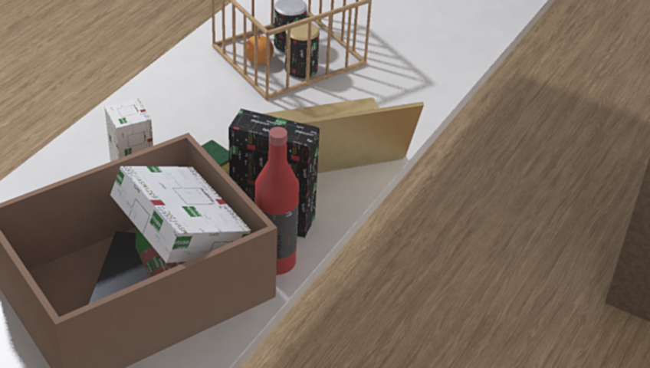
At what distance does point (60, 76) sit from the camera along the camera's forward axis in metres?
3.669

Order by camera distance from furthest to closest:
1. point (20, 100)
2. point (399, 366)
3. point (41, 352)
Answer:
point (20, 100) > point (399, 366) > point (41, 352)

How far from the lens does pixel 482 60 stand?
8.410 feet

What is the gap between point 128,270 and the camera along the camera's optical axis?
1963mm

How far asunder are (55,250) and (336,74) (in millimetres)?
789

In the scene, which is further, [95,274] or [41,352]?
[95,274]

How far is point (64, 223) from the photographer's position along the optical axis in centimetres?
198.1

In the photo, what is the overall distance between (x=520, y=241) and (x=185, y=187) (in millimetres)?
1484

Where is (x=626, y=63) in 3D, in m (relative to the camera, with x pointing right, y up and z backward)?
(1.050, 0.420, -3.871)

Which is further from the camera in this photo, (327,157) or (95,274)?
(327,157)

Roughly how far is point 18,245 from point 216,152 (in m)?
0.460

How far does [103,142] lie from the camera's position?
2281mm

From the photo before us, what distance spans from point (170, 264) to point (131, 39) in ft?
6.872

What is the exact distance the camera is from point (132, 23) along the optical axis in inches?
154.42

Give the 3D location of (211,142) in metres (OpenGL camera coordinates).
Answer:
(-0.231, 0.085, -2.253)

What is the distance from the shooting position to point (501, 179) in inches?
132.87

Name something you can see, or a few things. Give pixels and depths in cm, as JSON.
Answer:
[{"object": "can", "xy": [302, 50], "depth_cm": 242.3}]

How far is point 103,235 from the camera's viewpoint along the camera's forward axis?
2057 mm
